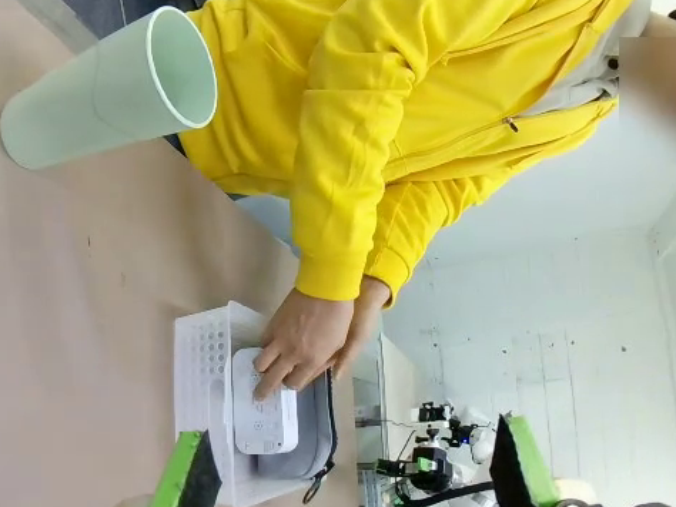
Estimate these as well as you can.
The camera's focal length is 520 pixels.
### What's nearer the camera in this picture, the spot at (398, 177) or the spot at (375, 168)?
spot at (375, 168)

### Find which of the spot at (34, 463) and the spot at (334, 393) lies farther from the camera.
spot at (334, 393)

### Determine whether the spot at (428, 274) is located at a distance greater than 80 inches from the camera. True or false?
True.

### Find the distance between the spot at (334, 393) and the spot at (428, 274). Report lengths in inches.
99.1

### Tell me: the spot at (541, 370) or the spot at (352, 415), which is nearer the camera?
spot at (352, 415)

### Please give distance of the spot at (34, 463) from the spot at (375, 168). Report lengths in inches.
16.8

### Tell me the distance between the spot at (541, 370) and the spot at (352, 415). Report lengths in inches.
92.3

